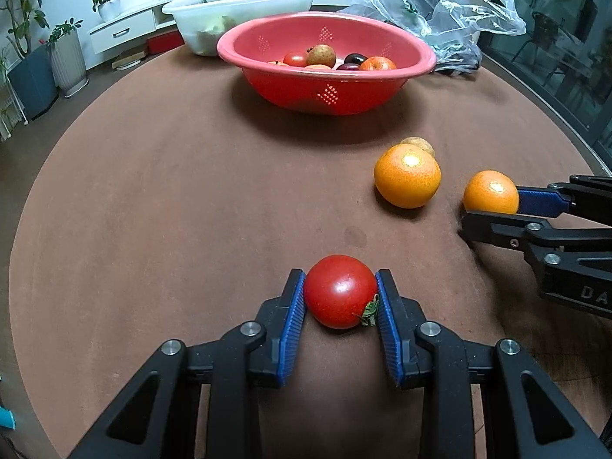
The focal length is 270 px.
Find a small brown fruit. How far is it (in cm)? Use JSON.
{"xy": [320, 53], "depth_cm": 20.8}
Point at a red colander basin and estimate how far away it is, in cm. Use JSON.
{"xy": [334, 92], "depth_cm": 17.7}
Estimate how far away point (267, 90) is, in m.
0.19
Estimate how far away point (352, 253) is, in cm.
14.3
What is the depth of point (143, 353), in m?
0.09
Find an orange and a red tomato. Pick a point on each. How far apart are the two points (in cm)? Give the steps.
Orange: at (407, 173), depth ≈ 14.2 cm
Red tomato: at (339, 285), depth ≈ 10.3 cm
Difference across the image ≈ 6.1 cm
Depth difference = 14.2 − 10.3 = 3.9 cm
Distance = √(difference across the image² + depth difference²) = √(6.1² + 3.9²) = 7.2 cm
